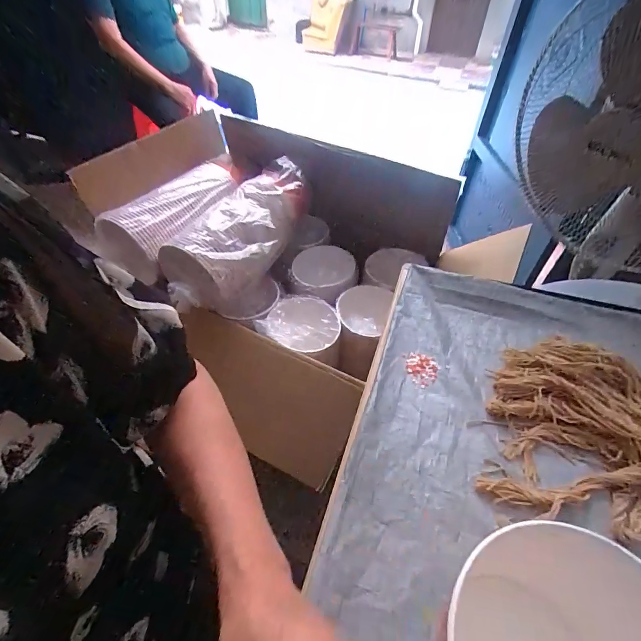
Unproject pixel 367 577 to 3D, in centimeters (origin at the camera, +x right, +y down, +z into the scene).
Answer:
(4.6, 24.8, 34.5)

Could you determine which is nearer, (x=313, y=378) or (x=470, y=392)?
(x=470, y=392)

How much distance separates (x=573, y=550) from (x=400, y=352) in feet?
0.927

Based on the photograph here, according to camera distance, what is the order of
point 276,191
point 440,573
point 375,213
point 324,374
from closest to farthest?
1. point 440,573
2. point 324,374
3. point 276,191
4. point 375,213

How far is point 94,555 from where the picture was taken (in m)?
0.240

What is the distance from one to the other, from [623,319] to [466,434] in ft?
1.050

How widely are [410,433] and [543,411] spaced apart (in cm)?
16.5

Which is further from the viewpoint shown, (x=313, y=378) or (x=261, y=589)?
(x=313, y=378)

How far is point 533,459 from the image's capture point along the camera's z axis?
0.413 m

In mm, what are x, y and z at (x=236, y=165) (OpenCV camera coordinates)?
(-226, -420, 994)

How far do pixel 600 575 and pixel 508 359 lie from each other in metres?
0.277

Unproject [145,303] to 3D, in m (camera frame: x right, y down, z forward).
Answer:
(-0.159, -0.015, 0.332)

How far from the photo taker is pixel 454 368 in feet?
1.642

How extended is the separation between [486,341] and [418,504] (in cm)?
26.8

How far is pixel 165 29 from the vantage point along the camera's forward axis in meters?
1.321

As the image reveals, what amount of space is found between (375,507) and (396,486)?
3.3cm

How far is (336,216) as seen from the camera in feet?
3.733

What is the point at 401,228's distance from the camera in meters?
1.103

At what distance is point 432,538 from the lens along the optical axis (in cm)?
36.3

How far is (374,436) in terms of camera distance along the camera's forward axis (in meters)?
0.432

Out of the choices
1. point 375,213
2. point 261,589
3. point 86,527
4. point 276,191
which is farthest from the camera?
point 375,213

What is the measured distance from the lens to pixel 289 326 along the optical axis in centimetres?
81.4

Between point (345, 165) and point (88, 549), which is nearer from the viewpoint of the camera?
point (88, 549)
